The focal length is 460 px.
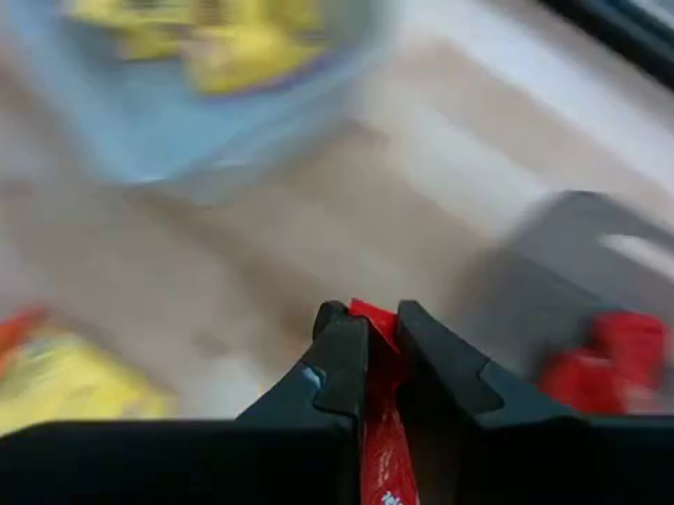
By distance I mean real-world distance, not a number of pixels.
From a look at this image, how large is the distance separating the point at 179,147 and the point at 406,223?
0.443 feet

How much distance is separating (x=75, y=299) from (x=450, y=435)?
0.795ft

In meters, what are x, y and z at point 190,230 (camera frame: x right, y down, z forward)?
(-0.082, -0.012, 0.256)

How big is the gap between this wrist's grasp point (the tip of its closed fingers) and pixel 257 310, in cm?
15.2

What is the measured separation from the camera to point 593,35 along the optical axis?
26.7cm

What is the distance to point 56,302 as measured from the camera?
0.251m

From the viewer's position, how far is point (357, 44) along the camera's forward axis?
266 mm

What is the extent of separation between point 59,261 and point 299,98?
0.531 ft

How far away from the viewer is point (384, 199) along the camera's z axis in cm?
25.8

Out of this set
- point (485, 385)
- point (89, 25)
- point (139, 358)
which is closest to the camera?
point (485, 385)

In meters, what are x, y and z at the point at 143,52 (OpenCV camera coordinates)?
(-0.109, -0.113, 0.259)

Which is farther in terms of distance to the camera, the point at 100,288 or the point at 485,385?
the point at 100,288

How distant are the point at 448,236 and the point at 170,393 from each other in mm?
172

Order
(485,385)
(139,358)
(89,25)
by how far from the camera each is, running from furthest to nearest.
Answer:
(89,25), (139,358), (485,385)

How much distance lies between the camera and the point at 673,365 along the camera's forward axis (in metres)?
0.234

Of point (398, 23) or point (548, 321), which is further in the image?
point (398, 23)

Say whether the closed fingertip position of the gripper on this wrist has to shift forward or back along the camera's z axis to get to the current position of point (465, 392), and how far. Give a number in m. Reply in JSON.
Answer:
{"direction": "back", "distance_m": 0.043}

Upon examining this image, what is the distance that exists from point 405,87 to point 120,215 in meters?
0.179

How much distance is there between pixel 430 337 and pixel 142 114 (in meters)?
0.237

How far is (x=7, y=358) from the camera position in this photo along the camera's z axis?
0.749 feet

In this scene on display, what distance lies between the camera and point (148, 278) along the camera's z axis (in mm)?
252

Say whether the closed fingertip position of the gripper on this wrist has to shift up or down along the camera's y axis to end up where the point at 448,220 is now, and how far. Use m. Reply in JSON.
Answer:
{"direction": "up", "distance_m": 0.036}

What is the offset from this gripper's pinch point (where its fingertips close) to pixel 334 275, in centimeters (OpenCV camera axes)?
(-1.3, -0.5, 14.3)

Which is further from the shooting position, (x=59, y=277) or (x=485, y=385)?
(x=59, y=277)

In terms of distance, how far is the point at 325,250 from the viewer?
0.835ft

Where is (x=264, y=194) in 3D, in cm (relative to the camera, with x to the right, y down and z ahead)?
(-4.1, -3.3, 25.9)

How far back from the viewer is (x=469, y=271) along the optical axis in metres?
0.252
